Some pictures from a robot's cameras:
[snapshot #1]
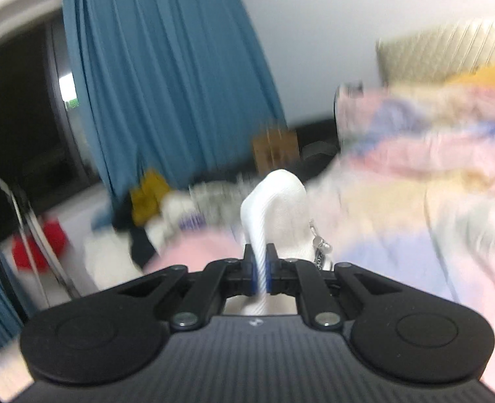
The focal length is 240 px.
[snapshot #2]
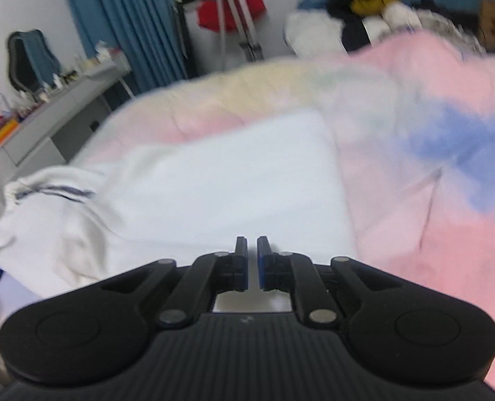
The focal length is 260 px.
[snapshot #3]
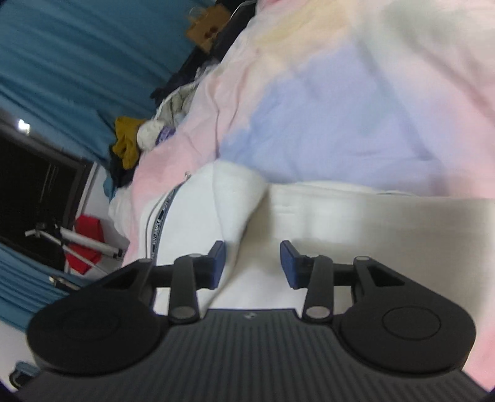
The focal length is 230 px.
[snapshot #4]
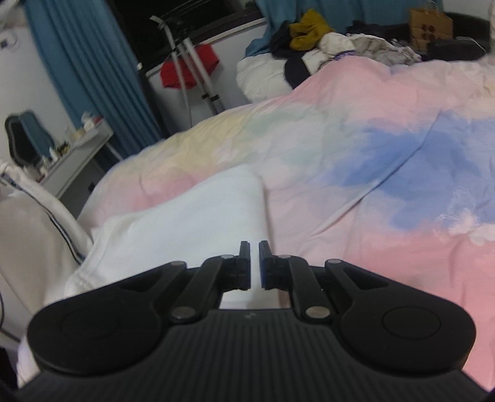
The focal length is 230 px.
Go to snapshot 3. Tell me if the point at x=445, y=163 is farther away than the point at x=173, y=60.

no

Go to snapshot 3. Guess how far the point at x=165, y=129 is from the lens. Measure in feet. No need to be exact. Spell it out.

three feet

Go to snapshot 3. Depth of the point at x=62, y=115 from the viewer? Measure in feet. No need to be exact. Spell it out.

three feet

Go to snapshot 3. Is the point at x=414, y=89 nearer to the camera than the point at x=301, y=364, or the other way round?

the point at x=301, y=364

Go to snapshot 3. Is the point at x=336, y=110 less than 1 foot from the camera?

yes

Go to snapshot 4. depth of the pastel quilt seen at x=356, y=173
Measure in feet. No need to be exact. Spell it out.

one foot

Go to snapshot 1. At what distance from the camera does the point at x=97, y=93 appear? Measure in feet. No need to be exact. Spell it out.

four feet

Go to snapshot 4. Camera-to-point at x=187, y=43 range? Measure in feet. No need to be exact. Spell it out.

four feet

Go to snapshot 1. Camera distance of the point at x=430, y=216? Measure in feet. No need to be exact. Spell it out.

one foot

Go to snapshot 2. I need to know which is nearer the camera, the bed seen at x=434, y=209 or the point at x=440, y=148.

the bed seen at x=434, y=209

